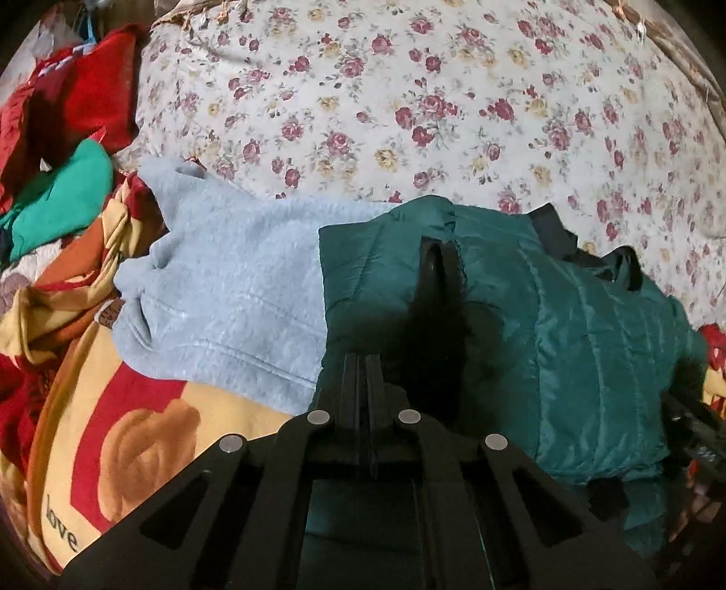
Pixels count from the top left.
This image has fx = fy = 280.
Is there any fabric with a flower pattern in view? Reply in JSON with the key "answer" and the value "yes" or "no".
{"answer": "yes"}

Judging from the image, how far is the soft grey fleece at (227, 282) from the point at (409, 91)?
27.3 centimeters

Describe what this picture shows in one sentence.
A black gripper is in front of a green quilted garment and a pale blue-grey piece of cloth, with colourful fabrics on the left and a flower-patterned cloth behind.

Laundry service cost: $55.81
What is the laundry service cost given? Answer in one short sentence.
The laundry service cost is $55.81.

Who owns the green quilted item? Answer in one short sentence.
I can't tell from the photo who owns it.

